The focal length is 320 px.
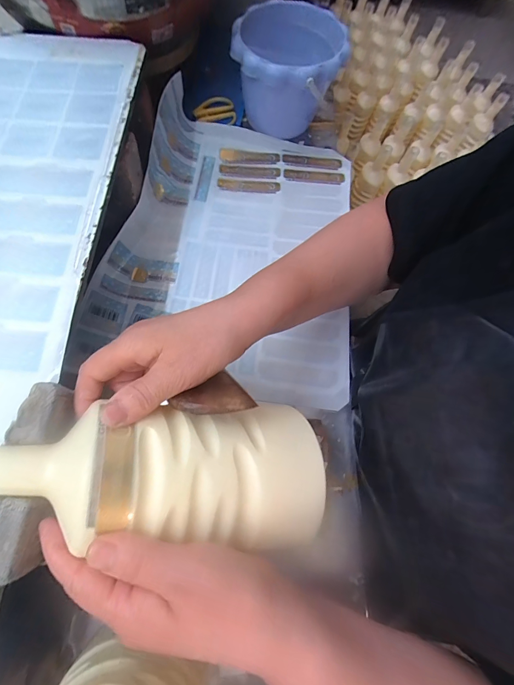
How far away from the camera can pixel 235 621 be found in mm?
167

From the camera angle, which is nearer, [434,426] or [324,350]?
[434,426]

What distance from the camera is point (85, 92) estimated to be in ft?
1.086

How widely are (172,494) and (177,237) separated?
1.135ft

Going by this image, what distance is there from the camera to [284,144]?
52.1 centimetres

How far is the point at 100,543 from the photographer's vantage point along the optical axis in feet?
0.570

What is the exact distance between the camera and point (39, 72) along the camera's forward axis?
338 millimetres

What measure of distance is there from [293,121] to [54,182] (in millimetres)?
364

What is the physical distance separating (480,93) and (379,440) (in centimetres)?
145.2

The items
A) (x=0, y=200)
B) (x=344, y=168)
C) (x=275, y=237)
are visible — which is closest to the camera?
(x=0, y=200)

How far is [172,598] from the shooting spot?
0.535 ft

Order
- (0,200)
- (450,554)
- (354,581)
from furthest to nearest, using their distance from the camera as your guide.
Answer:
1. (354,581)
2. (0,200)
3. (450,554)

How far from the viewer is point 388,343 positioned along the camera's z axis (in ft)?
0.939

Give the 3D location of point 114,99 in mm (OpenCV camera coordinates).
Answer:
(-151, -254, 332)

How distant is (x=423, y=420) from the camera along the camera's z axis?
24.1 cm

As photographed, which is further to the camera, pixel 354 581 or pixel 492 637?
pixel 354 581

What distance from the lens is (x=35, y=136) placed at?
0.311 m

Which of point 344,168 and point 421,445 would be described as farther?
point 344,168

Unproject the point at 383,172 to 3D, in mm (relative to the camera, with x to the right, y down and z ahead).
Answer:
(403, -548, 1084)

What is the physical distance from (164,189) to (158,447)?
382mm

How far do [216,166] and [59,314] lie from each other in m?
0.353

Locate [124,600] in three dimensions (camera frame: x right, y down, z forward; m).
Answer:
(-0.073, 0.141, 0.168)

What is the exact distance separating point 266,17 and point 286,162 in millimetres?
182
